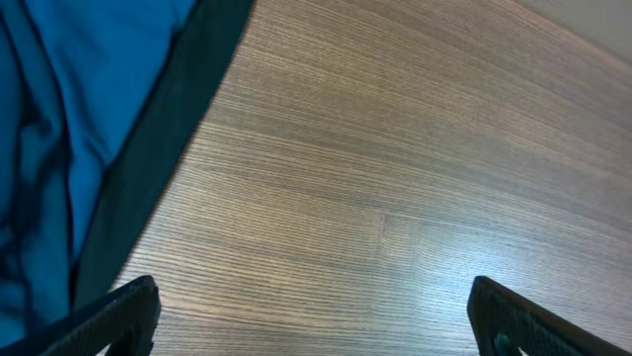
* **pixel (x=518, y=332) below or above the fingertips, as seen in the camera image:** Below.
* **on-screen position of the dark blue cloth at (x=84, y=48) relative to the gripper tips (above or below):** Above.
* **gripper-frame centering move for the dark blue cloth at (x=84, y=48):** Left: 5.8 inches / up: 2.3 inches.
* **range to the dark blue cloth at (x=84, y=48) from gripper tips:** 8.5 inches.
